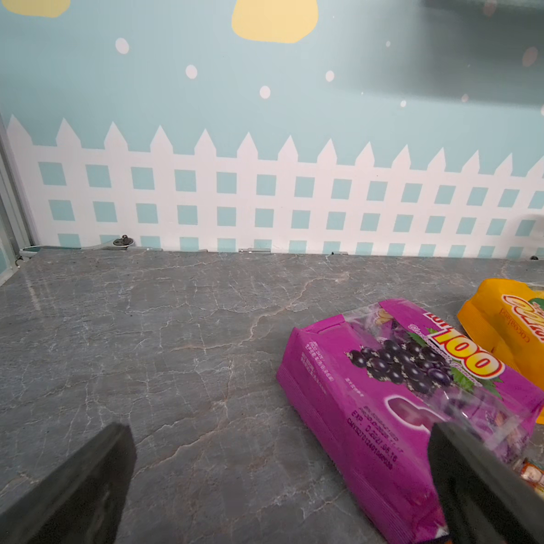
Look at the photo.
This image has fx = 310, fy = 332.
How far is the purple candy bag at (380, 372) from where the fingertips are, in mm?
roughly 151 mm
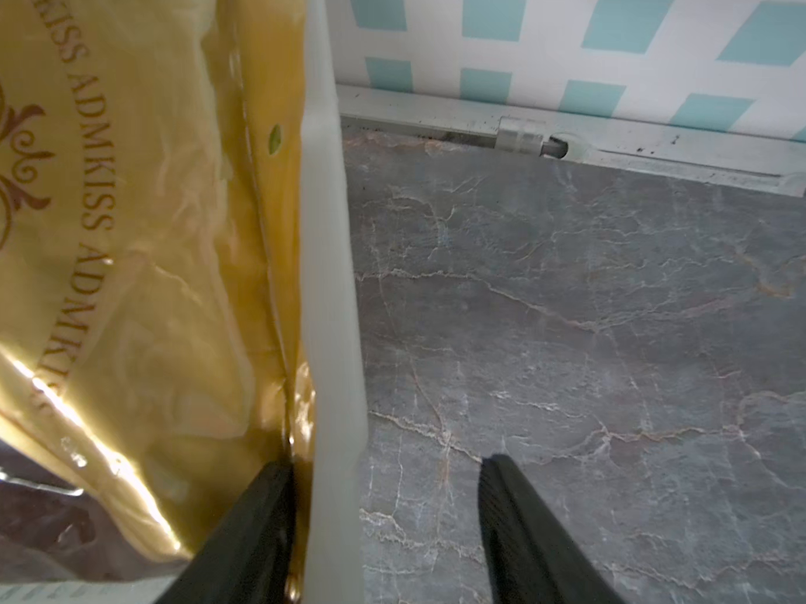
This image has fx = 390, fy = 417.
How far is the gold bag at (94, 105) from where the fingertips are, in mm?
roughly 107 mm
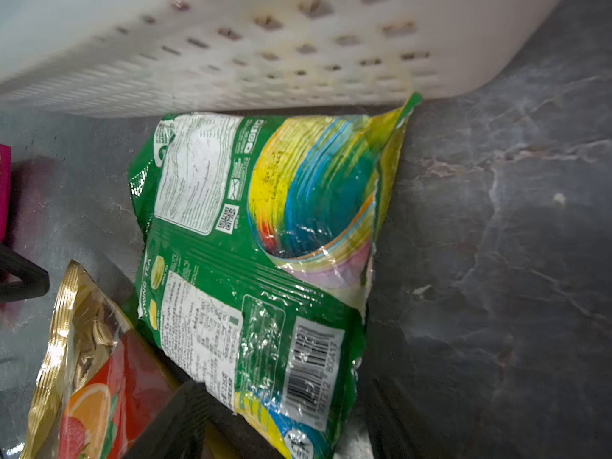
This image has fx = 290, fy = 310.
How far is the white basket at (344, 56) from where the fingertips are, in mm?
roughly 99 mm
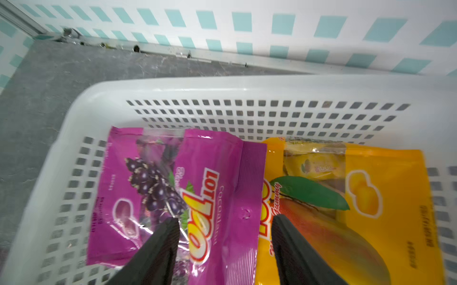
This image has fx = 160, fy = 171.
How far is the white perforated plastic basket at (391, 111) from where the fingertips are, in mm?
roughly 173 mm
